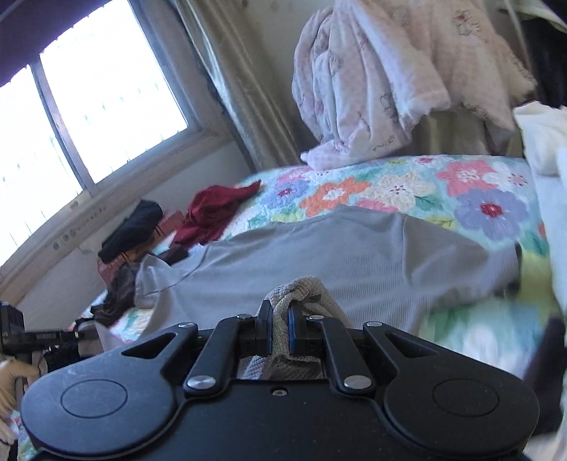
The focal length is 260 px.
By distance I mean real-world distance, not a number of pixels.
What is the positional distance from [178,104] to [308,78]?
0.790 meters

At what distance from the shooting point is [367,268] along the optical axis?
1.297 ft

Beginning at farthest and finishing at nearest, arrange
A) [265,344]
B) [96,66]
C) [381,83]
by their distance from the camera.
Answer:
[96,66] > [381,83] > [265,344]

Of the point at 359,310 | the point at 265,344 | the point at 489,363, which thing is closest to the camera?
the point at 265,344

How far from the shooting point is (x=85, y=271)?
998 mm

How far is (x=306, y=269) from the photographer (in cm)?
45.6

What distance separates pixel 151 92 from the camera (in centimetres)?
117.9

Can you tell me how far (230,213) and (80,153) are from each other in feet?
2.963

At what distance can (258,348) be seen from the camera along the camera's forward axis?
9.4cm

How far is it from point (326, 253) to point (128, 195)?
1.076 meters

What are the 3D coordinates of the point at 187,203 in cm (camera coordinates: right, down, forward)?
(-48.1, -22.9, 132.0)

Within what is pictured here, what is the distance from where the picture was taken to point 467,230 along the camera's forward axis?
1.170ft

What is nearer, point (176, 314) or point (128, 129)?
point (176, 314)

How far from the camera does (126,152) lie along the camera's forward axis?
113.7cm

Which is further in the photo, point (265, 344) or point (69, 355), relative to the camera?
point (69, 355)

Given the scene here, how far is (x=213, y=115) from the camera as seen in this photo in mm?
1348

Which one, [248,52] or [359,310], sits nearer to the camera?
[359,310]

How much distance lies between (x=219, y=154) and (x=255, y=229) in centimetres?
95.8

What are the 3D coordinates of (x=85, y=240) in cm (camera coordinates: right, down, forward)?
(-90.5, -2.6, 99.3)

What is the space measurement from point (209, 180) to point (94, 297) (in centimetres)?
87.2

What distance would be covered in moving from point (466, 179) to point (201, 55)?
4.382 feet

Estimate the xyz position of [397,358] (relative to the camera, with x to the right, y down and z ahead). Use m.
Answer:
(0.033, 0.031, 0.064)

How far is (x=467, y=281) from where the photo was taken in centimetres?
26.4
